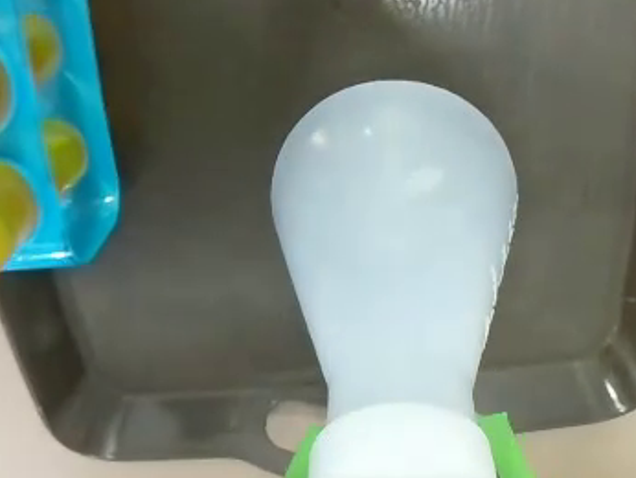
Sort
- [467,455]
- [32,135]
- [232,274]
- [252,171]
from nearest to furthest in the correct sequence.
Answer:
[467,455] → [32,135] → [252,171] → [232,274]

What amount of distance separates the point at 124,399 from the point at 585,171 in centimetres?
23.4

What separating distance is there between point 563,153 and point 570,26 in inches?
2.02

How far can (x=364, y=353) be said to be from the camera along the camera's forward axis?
0.463ft

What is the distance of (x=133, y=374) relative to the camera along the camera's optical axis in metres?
0.30

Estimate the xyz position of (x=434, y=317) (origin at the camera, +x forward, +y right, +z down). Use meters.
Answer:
(0.149, 0.026, 0.018)

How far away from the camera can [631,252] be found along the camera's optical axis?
271 millimetres

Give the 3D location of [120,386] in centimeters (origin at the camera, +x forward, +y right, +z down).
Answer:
(30.7, -9.6, 7.0)

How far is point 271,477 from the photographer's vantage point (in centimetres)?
34.1

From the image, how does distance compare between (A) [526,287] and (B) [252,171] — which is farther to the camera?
(A) [526,287]

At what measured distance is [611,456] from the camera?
1.112 ft

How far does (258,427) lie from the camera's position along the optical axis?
0.30 meters

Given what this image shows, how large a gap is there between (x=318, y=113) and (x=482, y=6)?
7.5 cm

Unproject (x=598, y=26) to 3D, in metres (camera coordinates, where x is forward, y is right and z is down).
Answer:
(0.228, 0.104, -0.081)

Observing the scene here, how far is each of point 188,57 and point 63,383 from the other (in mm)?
158

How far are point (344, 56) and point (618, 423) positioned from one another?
243 millimetres

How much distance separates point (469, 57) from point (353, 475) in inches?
6.62

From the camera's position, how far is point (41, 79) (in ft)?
0.64

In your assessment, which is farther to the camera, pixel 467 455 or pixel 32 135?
pixel 32 135

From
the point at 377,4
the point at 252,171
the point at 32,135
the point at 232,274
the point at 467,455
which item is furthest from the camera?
the point at 232,274

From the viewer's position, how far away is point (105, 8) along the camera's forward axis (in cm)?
22.6

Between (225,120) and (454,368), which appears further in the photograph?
(225,120)

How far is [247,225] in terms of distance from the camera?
0.878ft
